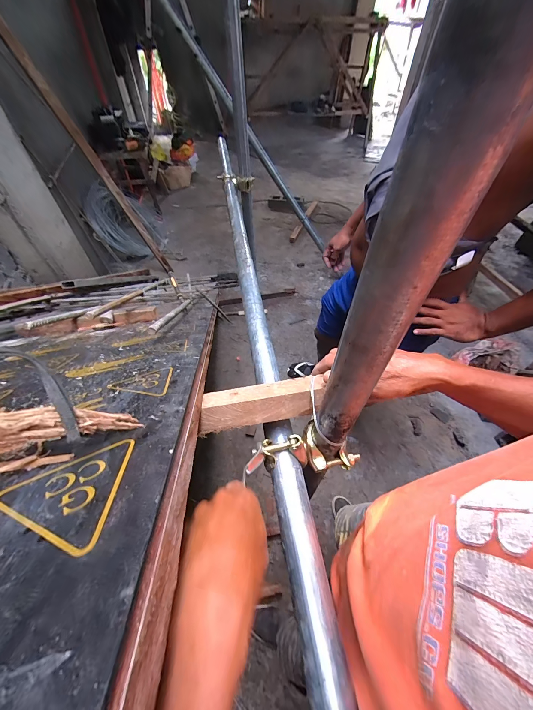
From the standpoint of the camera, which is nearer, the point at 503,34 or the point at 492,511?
the point at 503,34

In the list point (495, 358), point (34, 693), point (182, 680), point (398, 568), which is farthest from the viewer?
point (495, 358)

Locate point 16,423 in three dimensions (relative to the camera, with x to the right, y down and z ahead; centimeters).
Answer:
(-16.1, 4.4, 17.4)

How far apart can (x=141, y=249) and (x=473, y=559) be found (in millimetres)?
2598

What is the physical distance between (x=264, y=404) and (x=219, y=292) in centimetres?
186.2

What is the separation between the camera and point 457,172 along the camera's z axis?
0.386 feet

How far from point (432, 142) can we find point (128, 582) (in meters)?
0.22

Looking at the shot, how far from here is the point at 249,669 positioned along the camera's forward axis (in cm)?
91.1

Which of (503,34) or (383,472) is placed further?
(383,472)

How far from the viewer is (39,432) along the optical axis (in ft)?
0.57

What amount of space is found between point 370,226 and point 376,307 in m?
0.51

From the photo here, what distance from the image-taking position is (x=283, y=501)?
0.36 m

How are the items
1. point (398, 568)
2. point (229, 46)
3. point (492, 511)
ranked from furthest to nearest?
point (229, 46) → point (398, 568) → point (492, 511)

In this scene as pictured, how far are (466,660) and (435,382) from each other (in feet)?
0.80

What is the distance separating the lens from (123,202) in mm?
1672

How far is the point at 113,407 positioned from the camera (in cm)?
26.7

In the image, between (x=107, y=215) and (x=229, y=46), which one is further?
(x=107, y=215)

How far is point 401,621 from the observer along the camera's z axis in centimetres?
24.5

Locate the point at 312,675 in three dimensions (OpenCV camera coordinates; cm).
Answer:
(4.6, 31.9, 26.6)

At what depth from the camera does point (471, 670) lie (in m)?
0.17

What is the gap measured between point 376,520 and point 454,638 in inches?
7.66

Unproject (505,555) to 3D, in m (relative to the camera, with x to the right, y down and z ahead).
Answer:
(0.166, 0.140, 0.187)

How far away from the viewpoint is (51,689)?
82 millimetres
